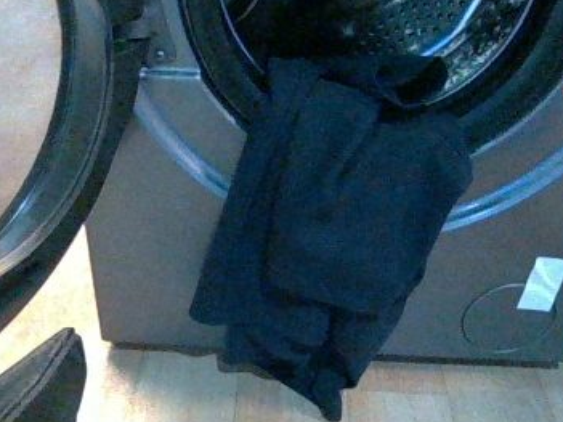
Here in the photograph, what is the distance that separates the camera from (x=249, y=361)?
0.791 m

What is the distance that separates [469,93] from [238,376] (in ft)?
1.447

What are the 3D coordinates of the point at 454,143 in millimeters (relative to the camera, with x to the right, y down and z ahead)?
(171, -66, 634)

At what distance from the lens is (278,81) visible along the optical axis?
627 mm

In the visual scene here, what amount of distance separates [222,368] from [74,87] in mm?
440

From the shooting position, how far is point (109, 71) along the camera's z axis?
53.4 centimetres

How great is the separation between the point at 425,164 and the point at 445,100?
7.7 cm

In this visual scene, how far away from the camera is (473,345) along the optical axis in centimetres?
82.5

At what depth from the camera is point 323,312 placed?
0.705 metres

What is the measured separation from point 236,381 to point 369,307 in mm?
233

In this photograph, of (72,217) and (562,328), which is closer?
(72,217)

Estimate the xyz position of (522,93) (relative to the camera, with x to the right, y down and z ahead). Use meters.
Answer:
(0.241, -0.117, 0.645)

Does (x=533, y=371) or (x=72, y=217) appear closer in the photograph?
(x=72, y=217)

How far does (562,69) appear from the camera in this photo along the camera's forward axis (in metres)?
0.625

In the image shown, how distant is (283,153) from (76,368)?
544mm

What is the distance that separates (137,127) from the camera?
0.642 meters

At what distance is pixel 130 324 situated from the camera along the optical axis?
0.800 m

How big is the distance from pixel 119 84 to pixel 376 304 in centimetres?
33.3

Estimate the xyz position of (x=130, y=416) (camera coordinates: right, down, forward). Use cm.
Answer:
(-18.0, 24.5, 75.4)

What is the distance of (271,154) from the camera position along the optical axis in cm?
63.0

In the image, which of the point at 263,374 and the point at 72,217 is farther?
the point at 263,374
